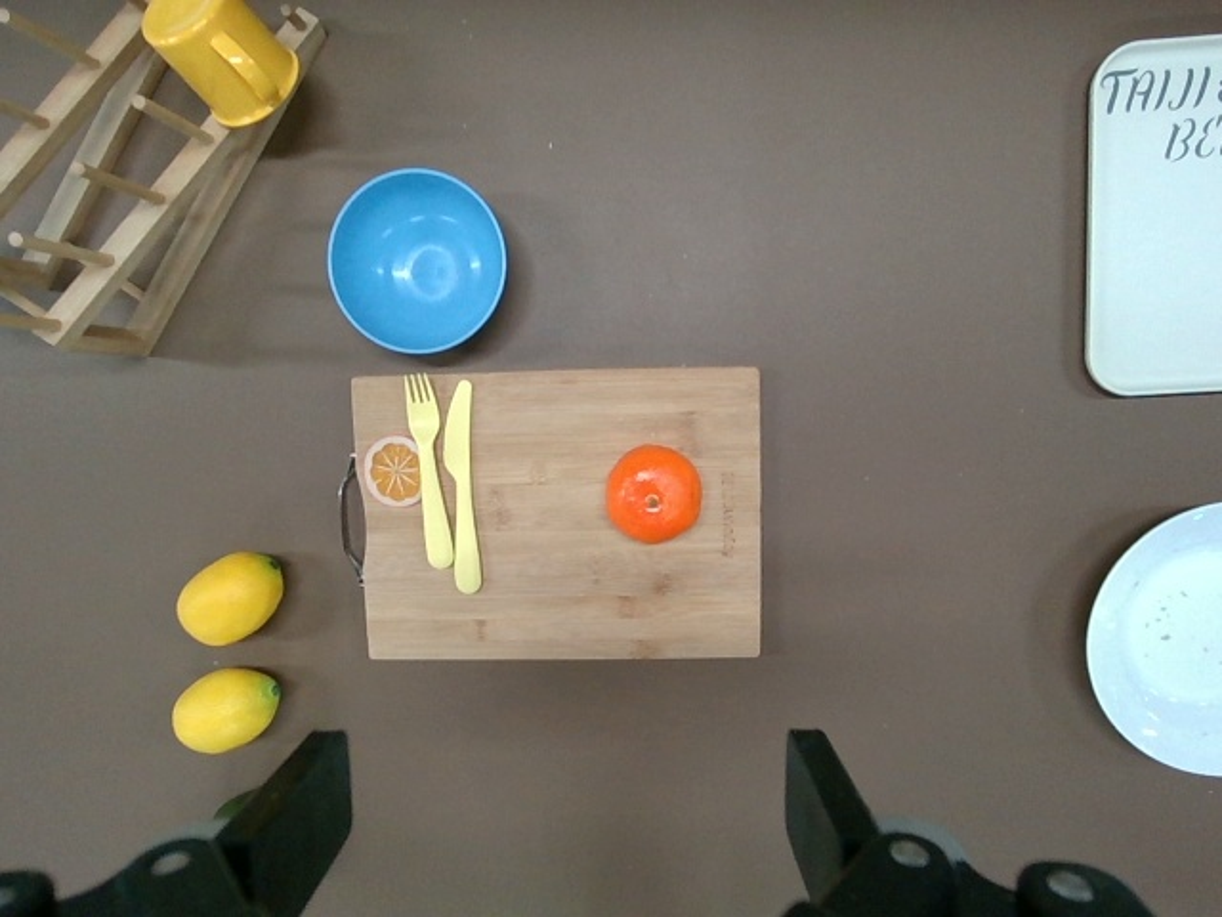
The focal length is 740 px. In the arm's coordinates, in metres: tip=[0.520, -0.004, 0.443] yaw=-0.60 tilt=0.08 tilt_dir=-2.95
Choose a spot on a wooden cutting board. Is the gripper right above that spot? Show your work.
Wooden cutting board: pixel (575, 591)
Where the gripper would land: (632, 476)
Offset right in the picture ≈ -0.050 m
Offset up in the picture ≈ -0.102 m
Picture right, in the arm's axes = (cos(yaw), sin(yaw)) = (cos(-0.60), sin(-0.60)) = (0.825, -0.565)
Picture up, in the arm's axes = (-sin(yaw), cos(yaw)) = (0.565, 0.825)
Move = offset right × picture right + offset up × picture up = -0.050 × (0.825, -0.565) + (-0.102) × (0.565, 0.825) = (-0.099, -0.056) m
Goal = tip + move = (0.520, -0.004) + (-0.099, -0.056) = (0.421, -0.060) m
Length of the move = √((-0.099)² + (-0.056)²) = 0.114 m
Lined up (within 0.02 m)? 0.114 ≥ 0.02, so no
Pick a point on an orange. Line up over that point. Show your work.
Orange: pixel (655, 491)
Where the gripper would land: (632, 476)
Offset right in the picture ≈ 0.017 m
Offset up in the picture ≈ -0.011 m
Picture right, in the arm's axes = (cos(yaw), sin(yaw)) = (cos(-0.60), sin(-0.60)) = (0.825, -0.565)
Picture up, in the arm's axes = (-sin(yaw), cos(yaw)) = (0.565, 0.825)
Move = offset right × picture right + offset up × picture up = 0.017 × (0.825, -0.565) + (-0.011) × (0.565, 0.825) = (0.008, -0.019) m
Goal = tip + move = (0.520, -0.004) + (0.008, -0.019) = (0.528, -0.023) m
Length of the move = √(0.008² + (-0.019)²) = 0.021 m
Lined up already (within 0.02 m)? 0.021 ≥ 0.02, so no
